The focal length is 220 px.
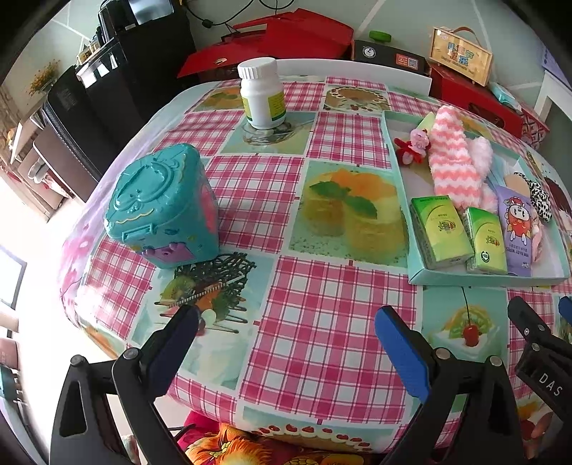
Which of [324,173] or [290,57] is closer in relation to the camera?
[324,173]

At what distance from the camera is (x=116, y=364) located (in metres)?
0.054

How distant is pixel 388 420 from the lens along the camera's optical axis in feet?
0.353

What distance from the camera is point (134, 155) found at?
0.981 feet

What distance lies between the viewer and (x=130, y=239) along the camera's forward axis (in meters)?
0.122

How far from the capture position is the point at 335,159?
235 mm

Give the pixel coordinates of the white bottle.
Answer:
(262, 95)

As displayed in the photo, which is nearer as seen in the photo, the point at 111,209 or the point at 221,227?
the point at 111,209

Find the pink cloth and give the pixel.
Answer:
(536, 233)

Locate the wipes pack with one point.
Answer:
(516,233)

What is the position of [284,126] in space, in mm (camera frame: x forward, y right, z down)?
(285, -1, -172)

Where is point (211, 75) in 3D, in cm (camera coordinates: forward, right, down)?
(54.5, -25.0, -57.7)

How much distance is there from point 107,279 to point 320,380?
25.0 centimetres

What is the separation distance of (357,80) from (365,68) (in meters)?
0.070

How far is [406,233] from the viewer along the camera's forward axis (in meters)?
0.168

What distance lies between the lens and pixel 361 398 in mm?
121

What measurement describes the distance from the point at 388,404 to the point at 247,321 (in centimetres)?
12.7

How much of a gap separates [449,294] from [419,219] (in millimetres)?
71

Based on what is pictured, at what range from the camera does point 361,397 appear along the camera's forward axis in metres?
0.121

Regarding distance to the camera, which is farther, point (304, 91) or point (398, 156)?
point (304, 91)
